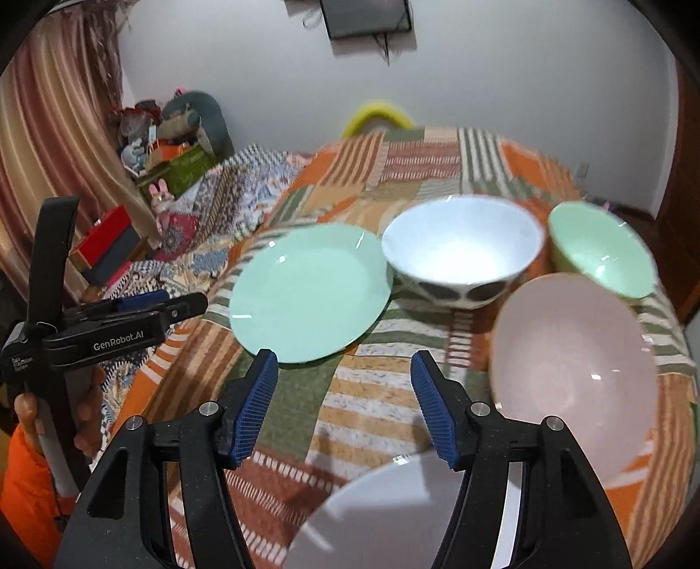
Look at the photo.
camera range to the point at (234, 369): 24.8 centimeters.
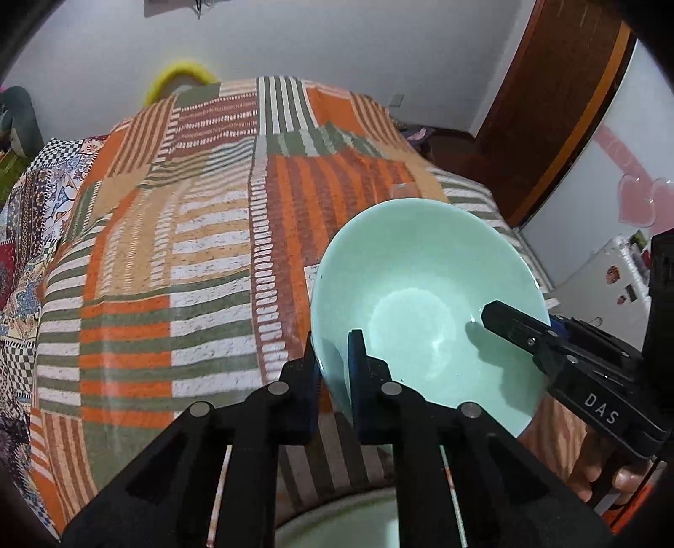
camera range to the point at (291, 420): 6.8 centimeters.
